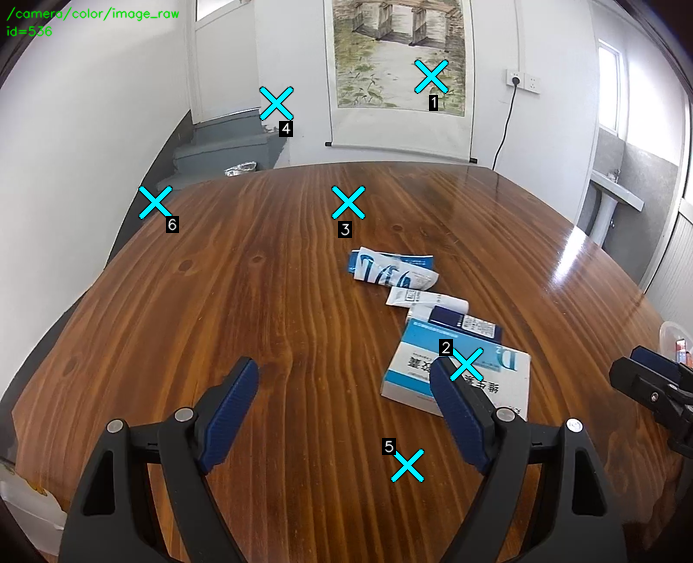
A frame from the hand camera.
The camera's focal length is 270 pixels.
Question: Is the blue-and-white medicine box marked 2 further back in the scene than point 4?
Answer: Nope

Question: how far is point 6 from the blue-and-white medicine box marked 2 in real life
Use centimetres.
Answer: Best guess: 204.4 cm.

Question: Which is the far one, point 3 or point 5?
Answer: Point 3 is the farther one.

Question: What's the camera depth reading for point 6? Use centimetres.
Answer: Looks like 148.1 cm.

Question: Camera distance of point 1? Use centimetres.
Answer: Roughly 88.4 cm.

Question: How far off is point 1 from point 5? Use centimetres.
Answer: Just about 137.8 cm.

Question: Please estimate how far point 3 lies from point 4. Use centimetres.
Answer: Somewhere around 129.4 cm.

